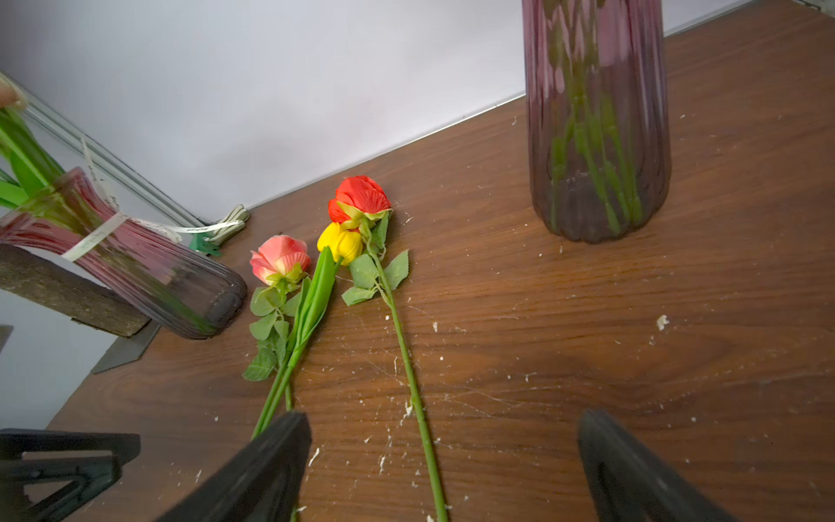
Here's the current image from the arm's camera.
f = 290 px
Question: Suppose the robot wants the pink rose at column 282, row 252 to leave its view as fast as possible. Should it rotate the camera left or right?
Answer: right

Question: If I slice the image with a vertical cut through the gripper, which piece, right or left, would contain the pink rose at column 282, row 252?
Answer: left

